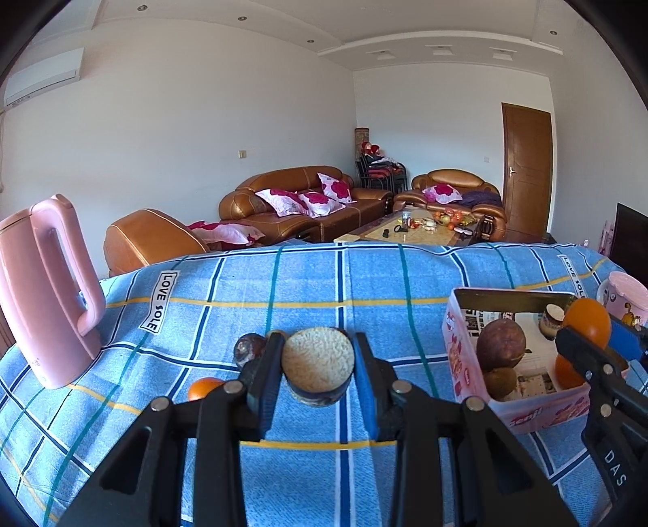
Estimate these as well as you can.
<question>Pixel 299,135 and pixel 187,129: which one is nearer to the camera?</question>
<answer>pixel 187,129</answer>
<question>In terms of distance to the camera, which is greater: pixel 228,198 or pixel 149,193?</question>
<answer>pixel 228,198</answer>
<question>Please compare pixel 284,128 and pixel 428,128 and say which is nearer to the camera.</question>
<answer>pixel 284,128</answer>
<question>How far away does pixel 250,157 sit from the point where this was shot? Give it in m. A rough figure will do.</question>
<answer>2.5</answer>
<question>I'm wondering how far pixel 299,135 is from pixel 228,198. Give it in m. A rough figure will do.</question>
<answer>1.4</answer>
